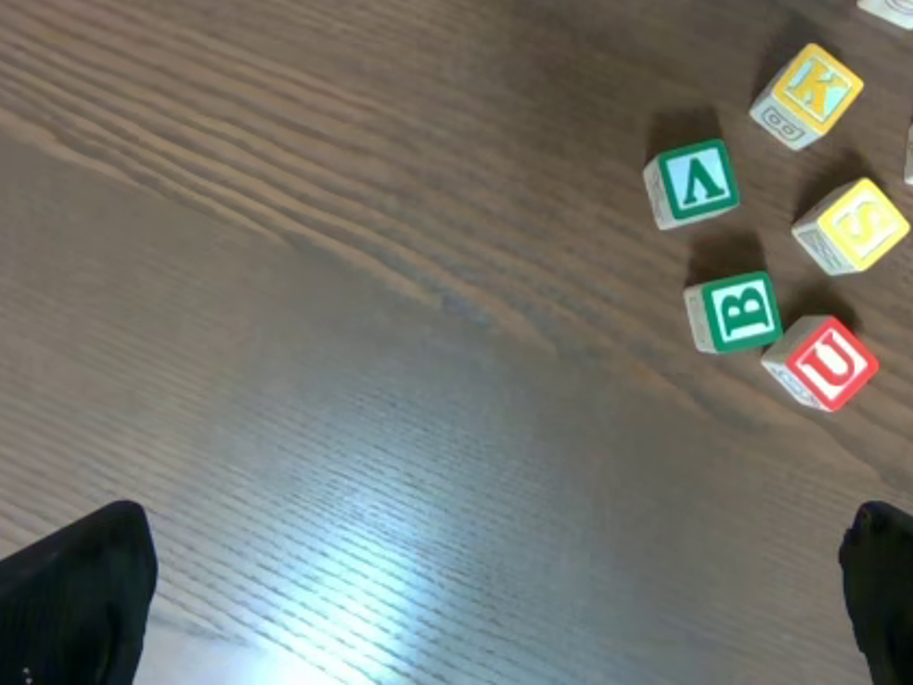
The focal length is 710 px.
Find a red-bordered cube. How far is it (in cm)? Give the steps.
Pixel: (820, 360)
Opposite edges: (788, 330), (854, 396)
Size in pixels = √((854 − 788)² + (396 − 330)²) = 93 px
Real size ≈ 3.8 cm
Distance = focal length × real size / size in pixels = 710 × 3.8 / 93 = 29.0 cm
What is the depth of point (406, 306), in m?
0.334
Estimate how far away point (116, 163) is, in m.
0.339
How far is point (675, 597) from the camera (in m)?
0.326
